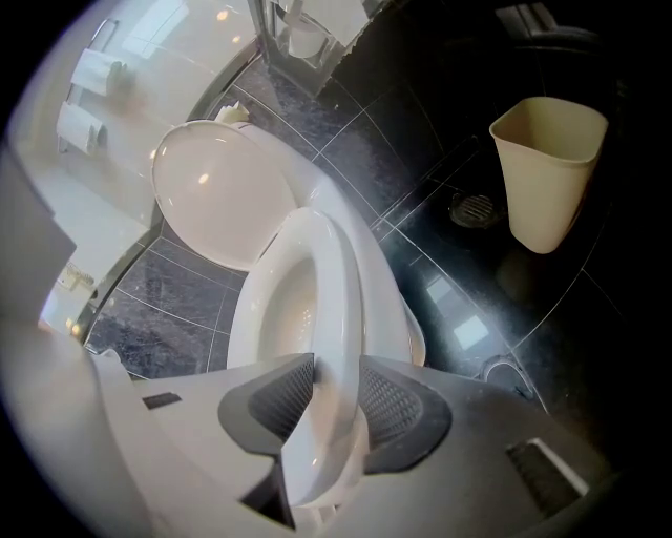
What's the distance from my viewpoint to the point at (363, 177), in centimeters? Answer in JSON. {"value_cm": 59.8}
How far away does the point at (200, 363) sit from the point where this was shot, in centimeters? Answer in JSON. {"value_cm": 38.6}
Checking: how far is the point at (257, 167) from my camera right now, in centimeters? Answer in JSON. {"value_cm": 29.9}
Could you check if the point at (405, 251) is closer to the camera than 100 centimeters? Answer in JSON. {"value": true}
